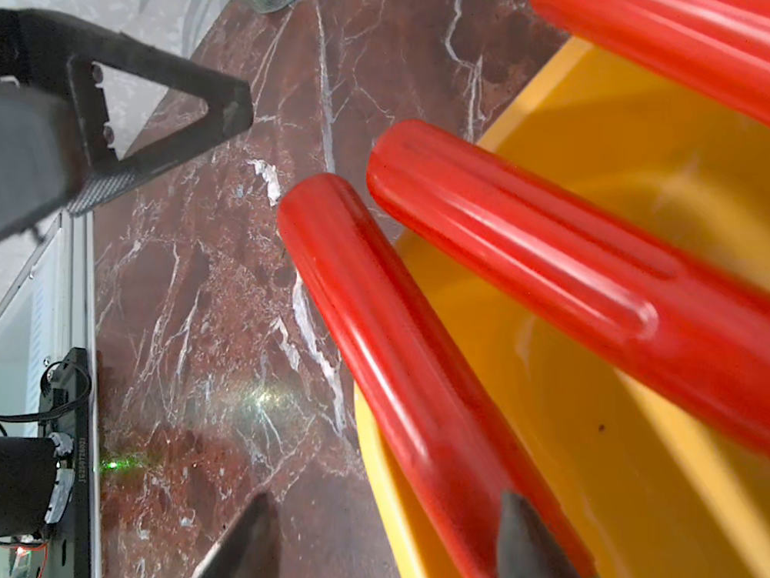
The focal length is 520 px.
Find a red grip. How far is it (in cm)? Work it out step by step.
Location: (727, 352)
Opposite edges: (600, 355), (666, 245)
Apparent span = √((666 − 600)² + (355 − 245)²) = 128 px
Physical span ≈ 2.4 cm
Distance = focal length × physical span / apparent span = 520 × 2.4 / 128 = 9.8 cm
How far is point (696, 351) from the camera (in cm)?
9.2
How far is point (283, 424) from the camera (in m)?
0.271
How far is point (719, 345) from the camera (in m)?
0.090
